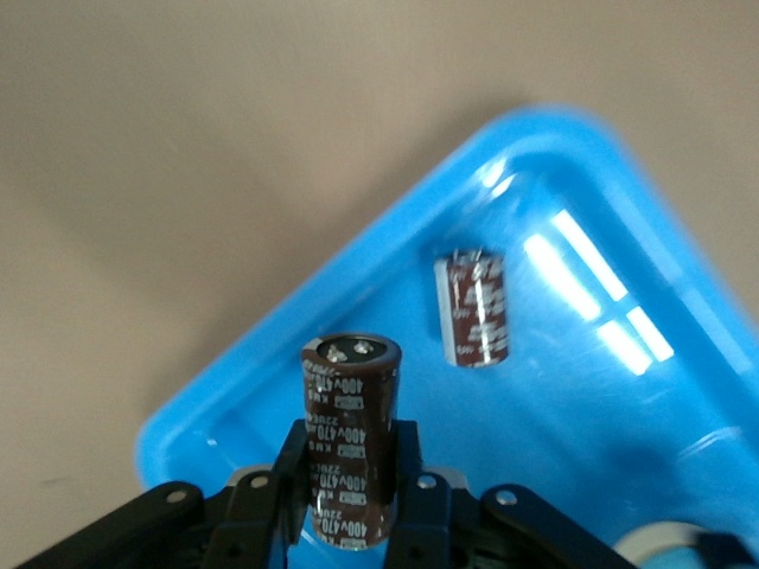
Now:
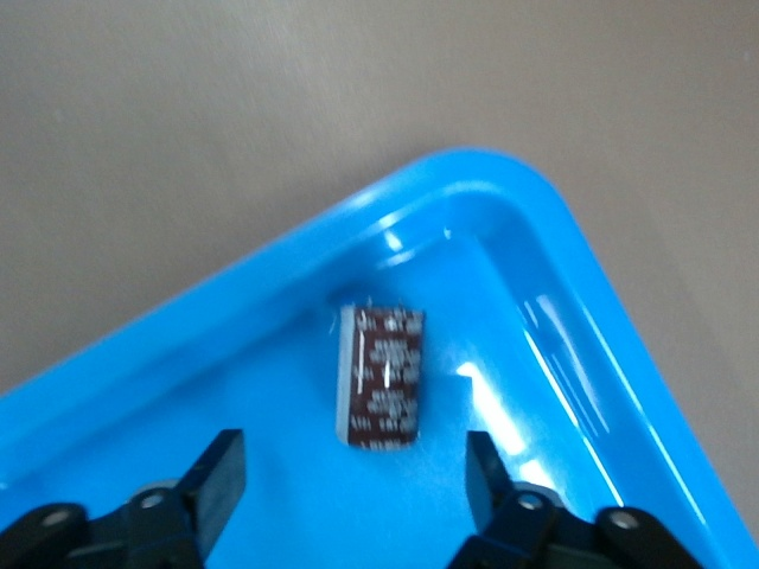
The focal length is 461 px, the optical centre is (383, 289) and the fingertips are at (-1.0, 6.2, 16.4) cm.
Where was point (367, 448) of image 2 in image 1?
[473, 366]
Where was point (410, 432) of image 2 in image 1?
[503, 349]
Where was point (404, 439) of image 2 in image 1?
[500, 356]
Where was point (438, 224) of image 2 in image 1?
[506, 174]
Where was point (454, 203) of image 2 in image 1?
[519, 157]
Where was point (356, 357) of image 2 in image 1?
[453, 302]
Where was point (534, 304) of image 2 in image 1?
[595, 220]
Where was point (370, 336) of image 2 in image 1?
[462, 285]
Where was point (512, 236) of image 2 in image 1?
[571, 173]
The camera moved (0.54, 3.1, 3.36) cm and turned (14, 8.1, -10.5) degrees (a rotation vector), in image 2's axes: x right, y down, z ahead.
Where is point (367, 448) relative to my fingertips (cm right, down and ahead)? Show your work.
Same point in image 1: (473, 366)
Lens distortion: small
With the camera's turn undone = (473, 366) rotated by (-14, -8.1, 10.5) degrees = (384, 497)
Shift in y = 497 - 448 = 49 px
Pixels from centre = 497 - 289 = 208 px
Depth = (focal length × move down - pixels from centre × move ahead) / shift = (461 × 3.1 - 208 × 3.36) / 49 = (1429.1 - 698.88) / 49 = 730.22 / 49 = 14.9 cm
Right of the camera = (x - centre x) × depth / focal length = (367 - 383) × 14.9 / 461 = -0.5 cm
Down from the camera = (y - centre y) × depth / focal length = (448 - 289) × 14.9 / 461 = 5.1 cm
From the fingertips = (right, down, depth) - fingertips = (-0.5, 5.1, 14.9) - (-1.0, 6.2, 16.4) = (0.5, -1.1, -1.5) cm
Between the fingers? maybe
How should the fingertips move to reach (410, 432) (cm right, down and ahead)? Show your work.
Same point in image 1: (503, 349)
Lens distortion: small
With the camera's turn undone = (503, 349) rotated by (-14, -8.1, 10.5) degrees = (417, 483)
Shift in y = 483 - 432 = 51 px
Pixels from centre = 483 - 289 = 194 px
Depth = (focal length × move down - pixels from centre × move ahead) / shift = (461 × 3.1 - 194 × 3.36) / 51 = (1429.1 - 651.84) / 51 = 777.26 / 51 = 15.2 cm
Right of the camera = (x - centre x) × depth / focal length = (410 - 383) × 15.2 / 461 = 0.9 cm
Down from the camera = (y - centre y) × depth / focal length = (432 - 289) × 15.2 / 461 = 4.7 cm
From the fingertips = (right, down, depth) - fingertips = (0.9, 4.7, 15.2) - (-1.0, 6.2, 16.4) = (1.9, -1.5, -1.2) cm
Between the fingers? maybe
